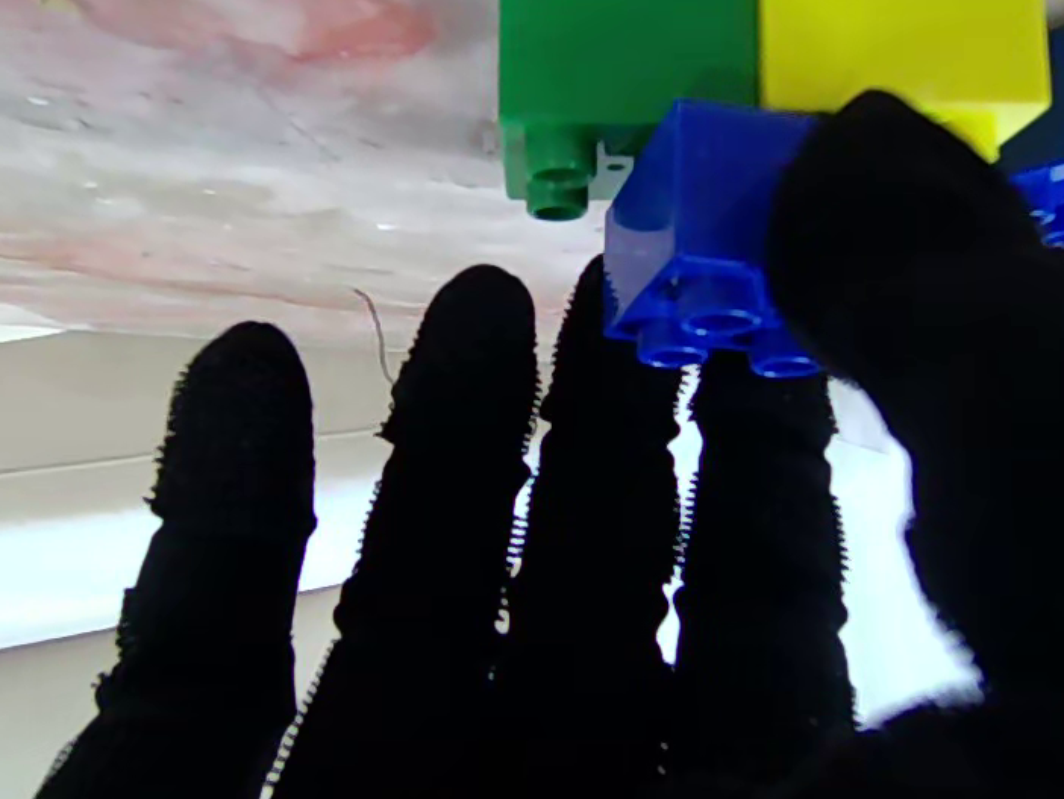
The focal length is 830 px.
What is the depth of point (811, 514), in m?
0.122
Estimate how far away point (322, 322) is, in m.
0.379
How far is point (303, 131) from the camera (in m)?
0.154
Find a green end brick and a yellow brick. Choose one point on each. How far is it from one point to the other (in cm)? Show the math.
Green end brick: at (626, 43), depth ≈ 10.4 cm
Yellow brick: at (910, 25), depth ≈ 10.0 cm
Offset across the image ≈ 3.4 cm
Depth offset = 10.4 − 10.0 = 0.4 cm
Straight-line distance = √(offset across the image² + depth offset²) = √(3.4² + 0.4²) = 3.4 cm
